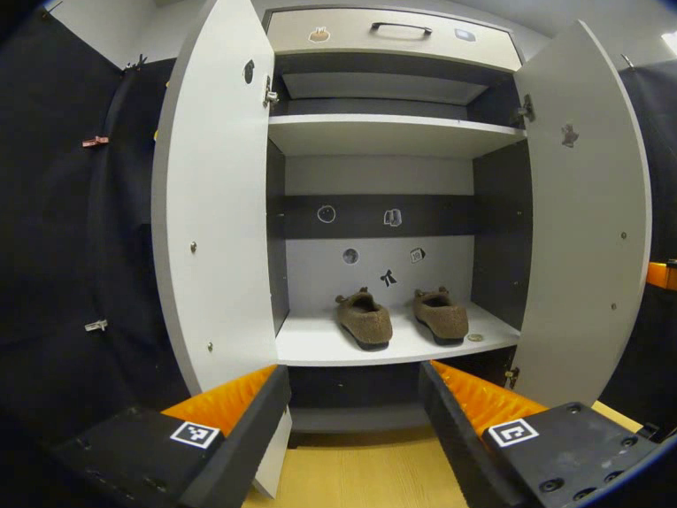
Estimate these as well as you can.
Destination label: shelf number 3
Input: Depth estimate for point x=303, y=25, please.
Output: I'd estimate 37.1 cm.
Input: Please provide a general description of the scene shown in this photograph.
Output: The photograph shows an open cabinet with white doors, dark inner side panels and a closed drawer at the top. A pair of brown shoes rests on one of its shelves, and several stickers decorate the back panel and doors. Two gripper fingers with orange parts and square black-and-white markers extend into the foreground.
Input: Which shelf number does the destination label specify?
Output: The destination label specifies shelf number 3.
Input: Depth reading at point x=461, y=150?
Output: That's 57.5 cm.
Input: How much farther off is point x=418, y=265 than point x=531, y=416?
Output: Point x=418, y=265 is 63.8 cm farther back.
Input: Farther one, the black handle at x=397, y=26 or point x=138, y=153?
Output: point x=138, y=153
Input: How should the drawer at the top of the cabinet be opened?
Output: Grasp the handle on the drawer front and pull it gently straight outward.
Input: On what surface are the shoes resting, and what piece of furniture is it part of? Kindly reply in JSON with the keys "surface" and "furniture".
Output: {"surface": "white shelf", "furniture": "cabinet"}
